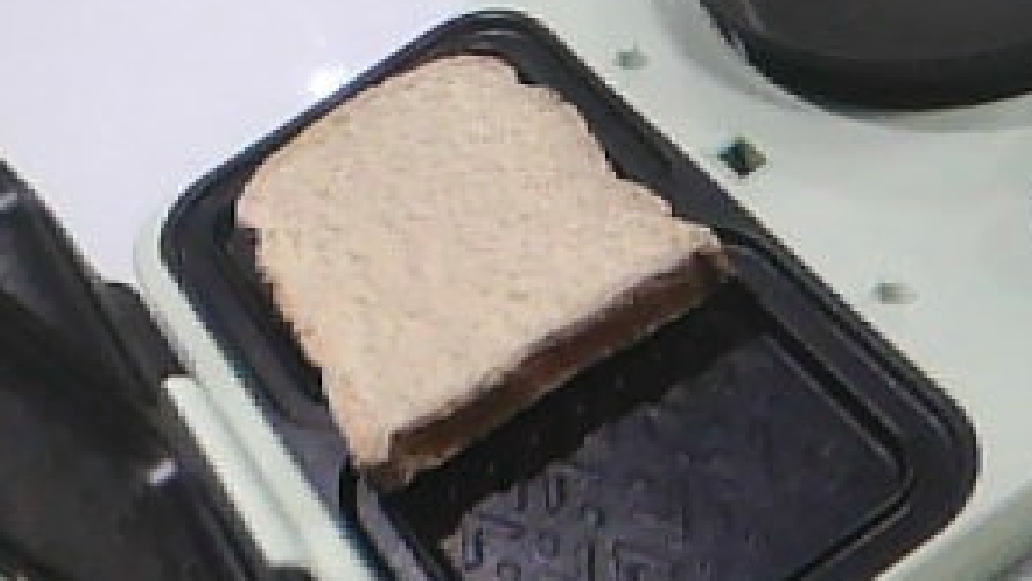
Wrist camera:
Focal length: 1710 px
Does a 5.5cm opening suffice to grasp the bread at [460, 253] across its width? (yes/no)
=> no
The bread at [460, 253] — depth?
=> approximately 455mm
